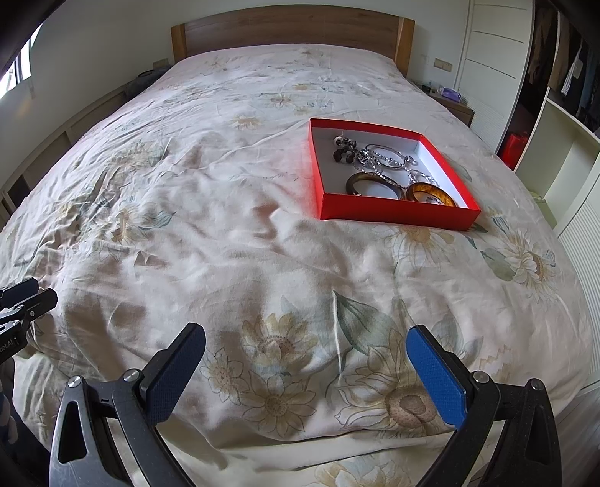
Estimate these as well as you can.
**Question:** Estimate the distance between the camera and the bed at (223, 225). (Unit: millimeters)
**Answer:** approximately 242mm

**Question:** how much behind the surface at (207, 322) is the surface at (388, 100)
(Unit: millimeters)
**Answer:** approximately 422mm

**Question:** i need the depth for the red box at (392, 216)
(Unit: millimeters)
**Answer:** approximately 231mm

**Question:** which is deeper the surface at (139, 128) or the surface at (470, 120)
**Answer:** the surface at (470, 120)

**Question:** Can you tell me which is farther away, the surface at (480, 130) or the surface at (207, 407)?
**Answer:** the surface at (480, 130)

